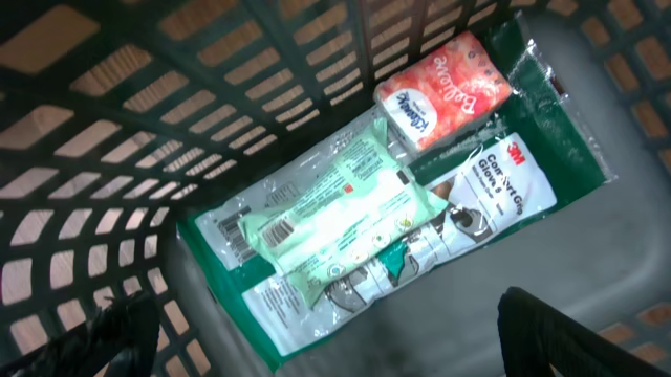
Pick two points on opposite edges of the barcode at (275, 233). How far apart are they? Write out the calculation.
True span ≈ 2.2 cm
Edge pixels: (266, 241), (290, 223)
Span in pixels = √((290 - 266)² + (241 - 223)²) = 30 px
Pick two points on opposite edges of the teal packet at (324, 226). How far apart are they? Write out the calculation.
True span ≈ 11.8 cm
Edge pixels: (272, 265), (405, 167)
Span in pixels = √((405 - 272)² + (265 - 167)²) = 165 px
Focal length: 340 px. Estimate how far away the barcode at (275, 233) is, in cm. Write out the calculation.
Distance from the camera = focal length × true span / span in pixels = 340 × 2.2 / 30 = 24.9 cm
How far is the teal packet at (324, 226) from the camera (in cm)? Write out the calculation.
Distance from the camera = focal length × true span / span in pixels = 340 × 11.8 / 165 = 24.3 cm
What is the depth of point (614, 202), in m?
0.242
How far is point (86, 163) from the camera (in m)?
0.157
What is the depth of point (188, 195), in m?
0.260
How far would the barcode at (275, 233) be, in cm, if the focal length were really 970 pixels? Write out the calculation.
Distance from the camera = focal length × true span / span in pixels = 970 × 2.2 / 30 = 71.1 cm
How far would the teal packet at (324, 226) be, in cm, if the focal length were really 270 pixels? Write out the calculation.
Distance from the camera = focal length × true span / span in pixels = 270 × 11.8 / 165 = 19.3 cm
